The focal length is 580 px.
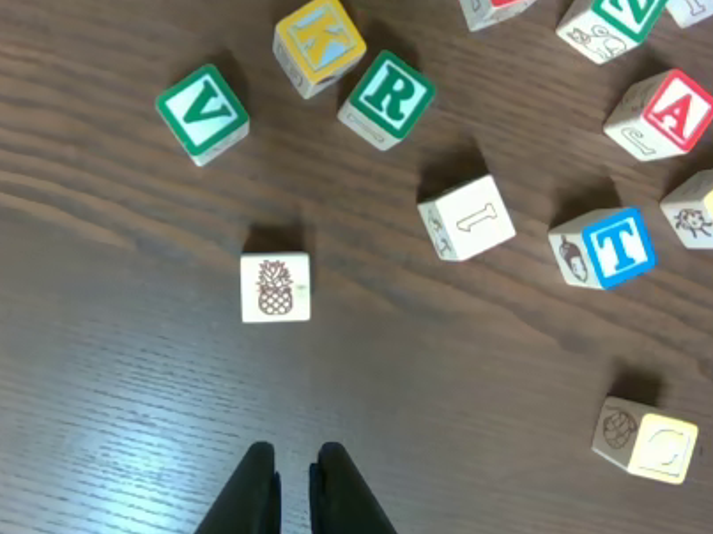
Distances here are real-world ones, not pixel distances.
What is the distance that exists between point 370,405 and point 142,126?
177 millimetres

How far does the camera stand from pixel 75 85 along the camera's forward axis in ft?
0.843

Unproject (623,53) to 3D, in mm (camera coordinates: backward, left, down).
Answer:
(-310, -135, -109)

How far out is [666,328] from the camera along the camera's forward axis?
322 mm

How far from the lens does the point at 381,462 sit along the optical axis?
0.294 meters

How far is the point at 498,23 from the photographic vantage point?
0.971 ft

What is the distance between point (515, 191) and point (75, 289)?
8.77 inches

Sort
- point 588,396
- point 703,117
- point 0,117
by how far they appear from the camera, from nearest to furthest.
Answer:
point 0,117
point 703,117
point 588,396

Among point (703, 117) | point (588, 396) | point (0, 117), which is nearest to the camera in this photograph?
point (0, 117)

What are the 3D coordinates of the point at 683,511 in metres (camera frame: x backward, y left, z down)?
(-0.329, -0.176, 0.133)

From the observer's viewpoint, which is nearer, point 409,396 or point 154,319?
point 154,319

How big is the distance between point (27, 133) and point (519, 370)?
0.883ft

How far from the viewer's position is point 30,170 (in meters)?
0.254

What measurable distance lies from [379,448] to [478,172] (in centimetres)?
14.8

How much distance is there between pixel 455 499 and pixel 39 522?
0.209 metres

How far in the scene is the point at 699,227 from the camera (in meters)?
0.302

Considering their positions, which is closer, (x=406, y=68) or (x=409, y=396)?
(x=406, y=68)

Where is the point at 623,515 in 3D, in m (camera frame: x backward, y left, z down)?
(-0.322, -0.142, 0.133)

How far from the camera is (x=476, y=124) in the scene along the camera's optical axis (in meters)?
0.296

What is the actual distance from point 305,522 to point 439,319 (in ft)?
0.405

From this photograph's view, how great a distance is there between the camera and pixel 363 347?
29.0cm

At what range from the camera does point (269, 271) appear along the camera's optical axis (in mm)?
249
